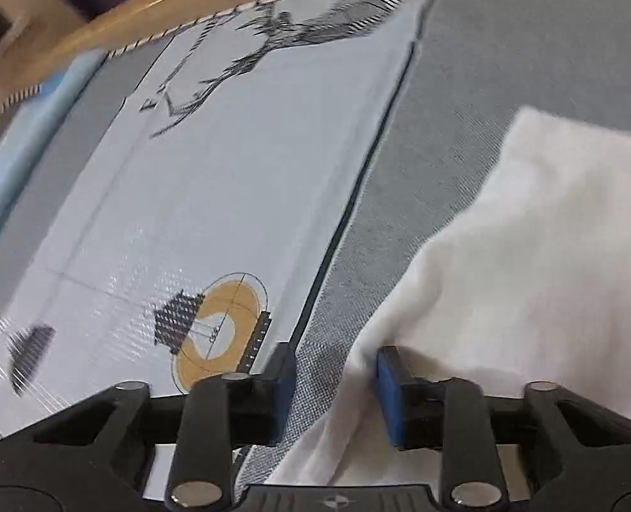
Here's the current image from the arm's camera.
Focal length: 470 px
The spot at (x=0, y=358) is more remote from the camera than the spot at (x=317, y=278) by 12 cm.
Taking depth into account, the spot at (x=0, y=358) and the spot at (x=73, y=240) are 12 cm apart.
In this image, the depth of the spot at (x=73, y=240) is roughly 35 cm.
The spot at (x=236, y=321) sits 21 cm from the camera.
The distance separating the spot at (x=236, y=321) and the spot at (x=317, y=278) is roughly 4 cm.
